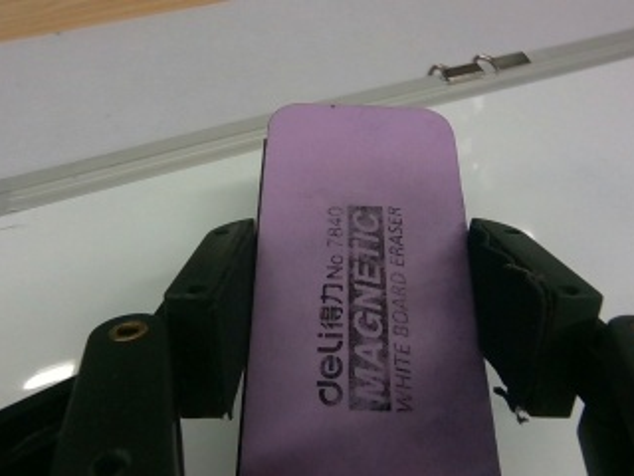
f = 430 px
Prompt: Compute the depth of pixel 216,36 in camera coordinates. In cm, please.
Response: 23.3

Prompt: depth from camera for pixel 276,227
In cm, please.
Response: 9.2

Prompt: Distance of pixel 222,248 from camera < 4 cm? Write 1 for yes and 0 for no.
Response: 0

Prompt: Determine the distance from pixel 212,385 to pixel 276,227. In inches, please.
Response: 1.4

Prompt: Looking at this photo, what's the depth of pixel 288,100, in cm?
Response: 20.7

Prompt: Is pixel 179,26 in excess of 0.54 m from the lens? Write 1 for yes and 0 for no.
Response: 0

